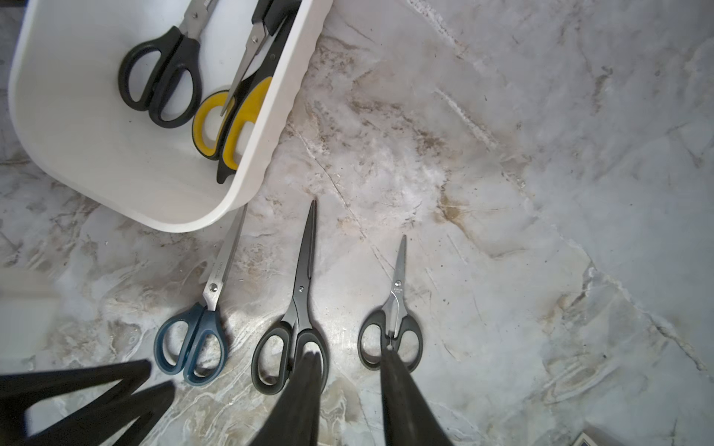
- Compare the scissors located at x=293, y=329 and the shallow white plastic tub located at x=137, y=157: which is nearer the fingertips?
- the scissors
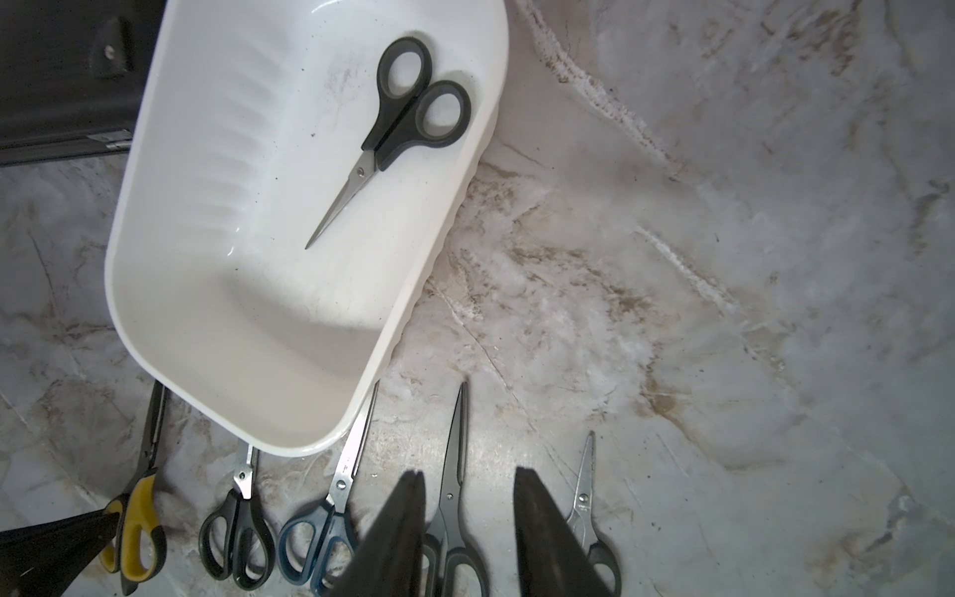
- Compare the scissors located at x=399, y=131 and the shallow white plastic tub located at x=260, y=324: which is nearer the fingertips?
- the scissors
